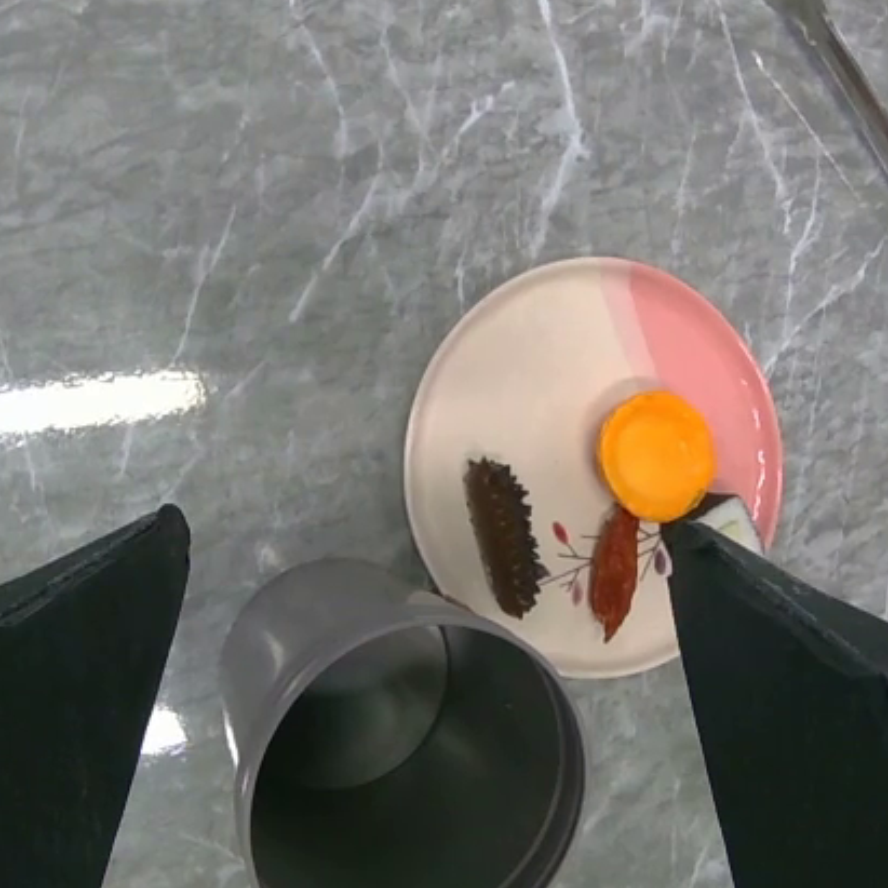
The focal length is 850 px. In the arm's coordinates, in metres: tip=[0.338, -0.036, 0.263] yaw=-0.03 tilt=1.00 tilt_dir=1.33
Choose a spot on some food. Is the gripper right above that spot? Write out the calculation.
Food: pixel (498, 500)
Where the gripper would land: (278, 516)
Gap right in the picture ≈ 0.097 m
Gap up in the picture ≈ 0.009 m
Picture right, in the arm's axes = (cos(yaw), sin(yaw)) = (cos(-0.03), sin(-0.03)) = (1.000, -0.030)
Picture up, in the arm's axes = (-sin(yaw), cos(yaw)) = (0.030, 1.000)
Move = gap right · picture right + gap up · picture up = 0.097 · (1.000, -0.030) + 0.009 · (0.030, 1.000) = (0.097, 0.006) m
Target = tip + move = (0.338, -0.036) + (0.097, 0.006) = (0.435, -0.030) m
Length of the move = √(0.097² + 0.006²) = 0.097 m
Lined up (within 0.02 m)? 0.097 ≥ 0.02, so no
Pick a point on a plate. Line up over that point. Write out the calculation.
Plate: pixel (580, 333)
Where the gripper would land: (278, 516)
Gap right in the picture ≈ 0.145 m
Gap up in the picture ≈ 0.093 m
Picture right, in the arm's axes = (cos(yaw), sin(yaw)) = (cos(-0.03), sin(-0.03)) = (1.000, -0.030)
Picture up, in the arm's axes = (-sin(yaw), cos(yaw)) = (0.030, 1.000)
Move = gap right · picture right + gap up · picture up = 0.145 · (1.000, -0.030) + 0.093 · (0.030, 1.000) = (0.148, 0.089) m
Target = tip + move = (0.338, -0.036) + (0.148, 0.089) = (0.486, 0.053) m
Length of the move = √(0.148² + 0.089²) = 0.173 m
Lined up before moving (within 0.02 m)? 0.173 ≥ 0.02, so no
